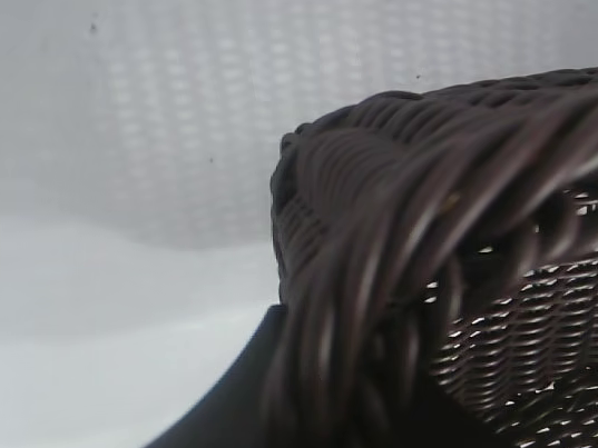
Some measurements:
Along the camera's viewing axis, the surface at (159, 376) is 300 millimetres out.
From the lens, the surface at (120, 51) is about 242 millimetres away.
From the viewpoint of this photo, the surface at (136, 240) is 273 millimetres away.
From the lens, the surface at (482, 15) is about 283 millimetres away.
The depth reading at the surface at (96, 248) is 268 millimetres.
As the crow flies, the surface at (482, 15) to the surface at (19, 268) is 249 millimetres.
